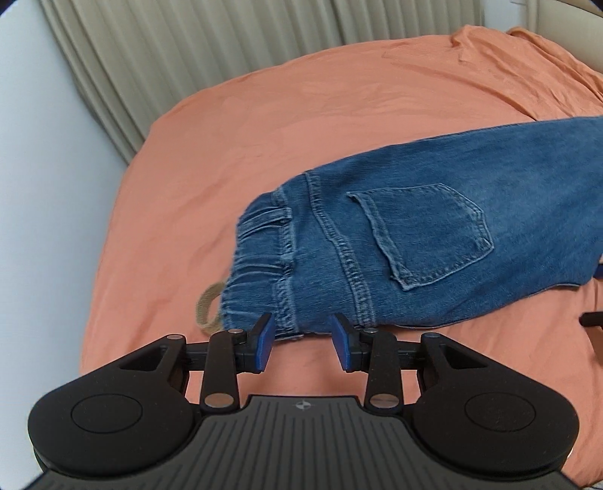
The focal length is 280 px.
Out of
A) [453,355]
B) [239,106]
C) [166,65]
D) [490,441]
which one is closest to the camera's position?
[490,441]

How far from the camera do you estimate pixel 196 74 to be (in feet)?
3.928

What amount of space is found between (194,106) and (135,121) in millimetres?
873

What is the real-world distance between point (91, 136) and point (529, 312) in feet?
5.748

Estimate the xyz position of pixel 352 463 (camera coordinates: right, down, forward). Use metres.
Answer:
(0.010, 0.040, 0.043)

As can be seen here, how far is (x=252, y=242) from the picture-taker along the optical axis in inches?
9.52

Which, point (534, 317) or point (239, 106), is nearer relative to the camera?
point (534, 317)

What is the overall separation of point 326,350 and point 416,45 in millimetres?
995

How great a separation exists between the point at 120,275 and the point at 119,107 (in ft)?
4.662

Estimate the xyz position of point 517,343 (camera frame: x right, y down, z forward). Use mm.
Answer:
(170, 69, 167)

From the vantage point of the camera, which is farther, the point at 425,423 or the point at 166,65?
the point at 166,65

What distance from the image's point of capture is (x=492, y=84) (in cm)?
47.9

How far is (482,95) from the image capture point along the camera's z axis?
45.2 cm

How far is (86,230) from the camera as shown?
945 millimetres

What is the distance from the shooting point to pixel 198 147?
514mm

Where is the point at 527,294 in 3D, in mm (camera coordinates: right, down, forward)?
(198, 35, 187)

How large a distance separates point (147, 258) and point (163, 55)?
4.486 ft

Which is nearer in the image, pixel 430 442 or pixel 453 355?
pixel 430 442

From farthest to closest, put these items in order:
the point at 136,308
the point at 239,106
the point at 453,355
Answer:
the point at 239,106, the point at 136,308, the point at 453,355

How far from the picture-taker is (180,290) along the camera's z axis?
0.976 feet

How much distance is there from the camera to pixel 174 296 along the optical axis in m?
0.293

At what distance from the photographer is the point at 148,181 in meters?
0.485

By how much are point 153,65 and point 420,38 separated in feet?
4.212
